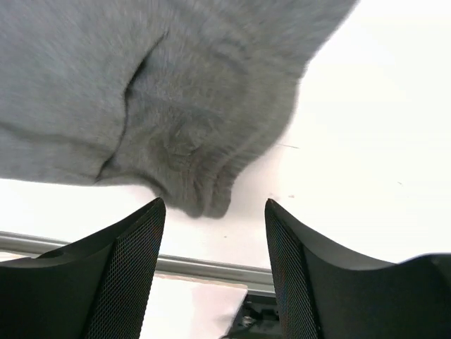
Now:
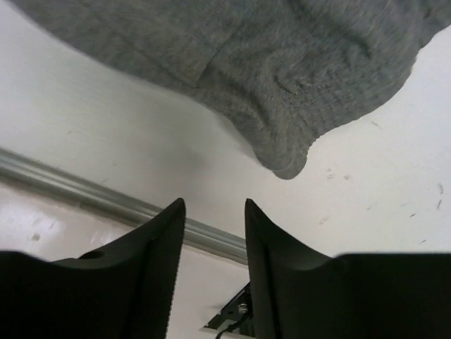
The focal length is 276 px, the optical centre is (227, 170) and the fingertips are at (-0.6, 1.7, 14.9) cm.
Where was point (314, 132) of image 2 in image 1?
[229, 174]
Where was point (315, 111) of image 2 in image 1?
[215, 162]
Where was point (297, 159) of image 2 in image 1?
[216, 202]
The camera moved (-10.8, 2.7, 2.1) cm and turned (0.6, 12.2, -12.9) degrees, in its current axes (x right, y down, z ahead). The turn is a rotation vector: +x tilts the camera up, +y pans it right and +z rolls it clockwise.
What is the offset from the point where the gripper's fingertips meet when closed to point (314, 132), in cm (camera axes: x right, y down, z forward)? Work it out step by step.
Match in image 1: (229, 174)
Lens distortion: small
Without the rotation = (229, 174) rotated by (-0.6, -12.2, 12.9) degrees = (169, 171)
Disparity in x = 169 - 314 = -145 px
Pixels from centre = 169 - 227 = -58 px
Depth = (focal length * move right - pixels from centre * move ahead) / disparity = (276 * (-10.8) - (-58) * 2.1) / (-145) = (-2980.8 - (-121.8)) / (-145) = -2859 / (-145) = 19.7 cm
Right of the camera = (x - centre x) * depth / focal length = (314 - 227) * 19.7 / 276 = 6.2 cm
Down from the camera = (y - centre y) * depth / focal length = (132 - 170) * 19.7 / 276 = -2.7 cm
Offset = (right, down, depth) - fingertips = (6.2, -2.7, 19.7) - (-0.6, 1.7, 14.9) = (6.8, -4.4, 4.8) cm
Between the fingers? no
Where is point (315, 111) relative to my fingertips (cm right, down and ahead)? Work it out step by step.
Match in image 1: (215, 162)
Lens distortion: small
Without the rotation = (215, 162) rotated by (-0.6, -12.2, 12.9) degrees = (157, 155)
Disparity in x = 157 - 315 = -158 px
Pixels from centre = 157 - 227 = -70 px
Depth = (focal length * move right - pixels from centre * move ahead) / disparity = (276 * (-10.8) - (-70) * 2.1) / (-158) = (-2980.8 - (-147)) / (-158) = -2833.8 / (-158) = 17.9 cm
Right of the camera = (x - centre x) * depth / focal length = (315 - 227) * 17.9 / 276 = 5.7 cm
Down from the camera = (y - centre y) * depth / focal length = (111 - 170) * 17.9 / 276 = -3.8 cm
Offset = (right, down, depth) - fingertips = (5.7, -3.8, 17.9) - (-0.6, 1.7, 14.9) = (6.3, -5.5, 3.0) cm
Between the fingers? no
